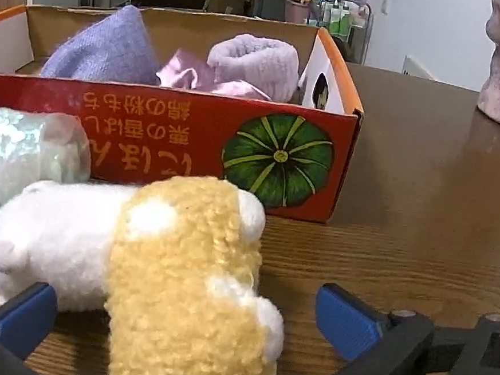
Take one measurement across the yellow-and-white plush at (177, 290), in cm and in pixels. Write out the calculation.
Physical size: about 4.4 cm
Edges: (107, 290), (255, 290)
Size in the image = 255 - 107 = 148 px
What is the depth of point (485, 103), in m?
0.43
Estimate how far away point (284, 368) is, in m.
0.16
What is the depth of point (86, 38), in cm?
29.0
